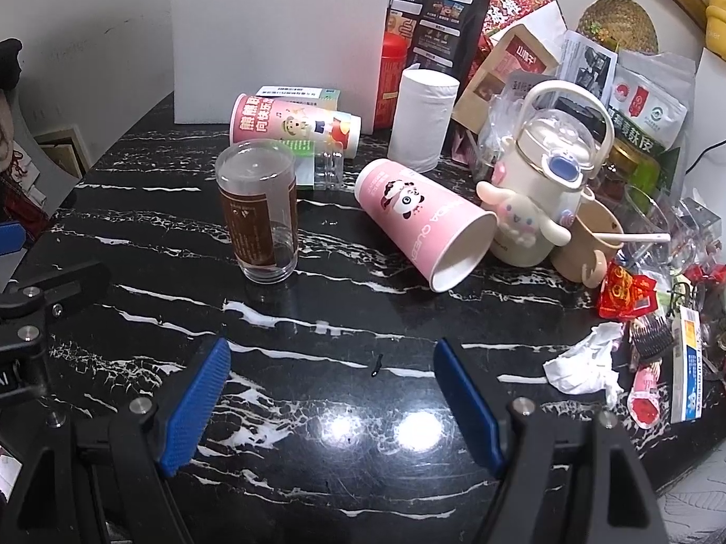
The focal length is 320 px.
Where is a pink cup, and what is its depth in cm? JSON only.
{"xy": [442, 233], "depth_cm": 24.9}
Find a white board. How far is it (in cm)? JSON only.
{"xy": [241, 37], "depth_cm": 39.7}
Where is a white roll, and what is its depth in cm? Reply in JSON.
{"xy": [427, 93], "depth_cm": 33.8}
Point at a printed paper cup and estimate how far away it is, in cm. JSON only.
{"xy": [255, 117], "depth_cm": 37.3}
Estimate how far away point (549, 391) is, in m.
0.228
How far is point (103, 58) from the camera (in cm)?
58.9
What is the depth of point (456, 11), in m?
0.339
